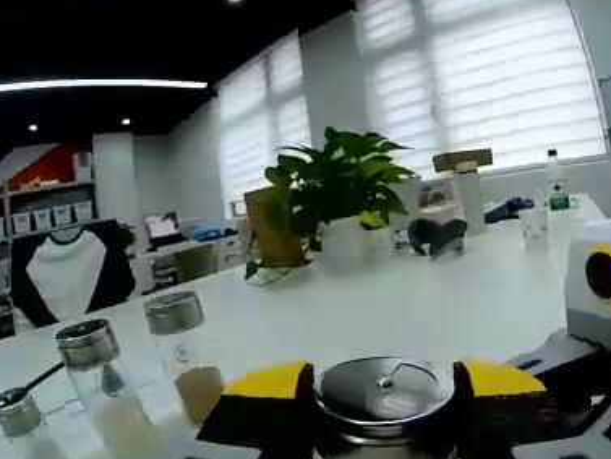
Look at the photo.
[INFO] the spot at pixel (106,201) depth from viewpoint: 429.3 centimeters
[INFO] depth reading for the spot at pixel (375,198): 87.6 centimeters
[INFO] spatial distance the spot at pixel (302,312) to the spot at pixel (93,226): 82.9 centimeters
